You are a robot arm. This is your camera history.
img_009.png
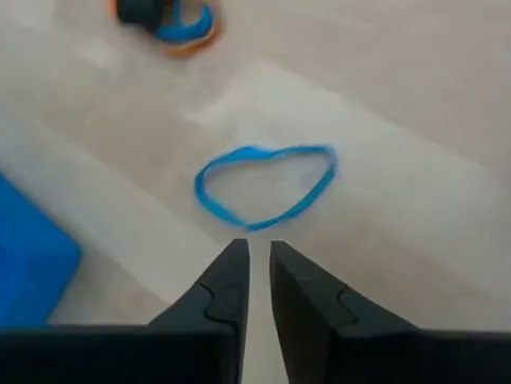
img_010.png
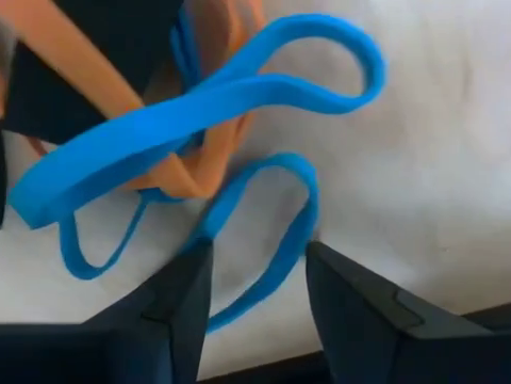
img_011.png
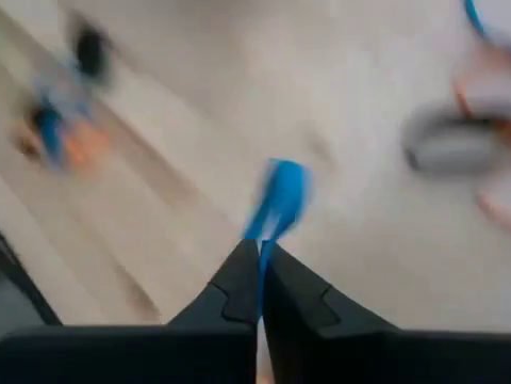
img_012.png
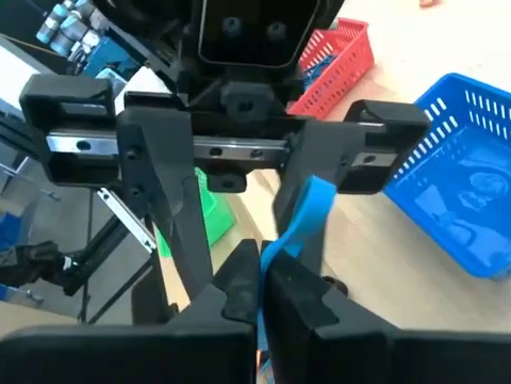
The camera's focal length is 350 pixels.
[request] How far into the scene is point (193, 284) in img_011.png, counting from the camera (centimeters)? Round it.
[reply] 25
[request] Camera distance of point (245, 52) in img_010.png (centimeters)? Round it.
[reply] 6
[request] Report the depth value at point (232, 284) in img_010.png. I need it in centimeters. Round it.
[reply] 12
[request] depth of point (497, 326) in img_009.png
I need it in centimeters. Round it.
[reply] 15
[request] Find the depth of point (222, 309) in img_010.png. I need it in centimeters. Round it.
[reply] 12
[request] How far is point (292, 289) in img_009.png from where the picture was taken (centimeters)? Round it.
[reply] 8
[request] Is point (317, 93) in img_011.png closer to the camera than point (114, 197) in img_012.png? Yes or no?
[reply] yes
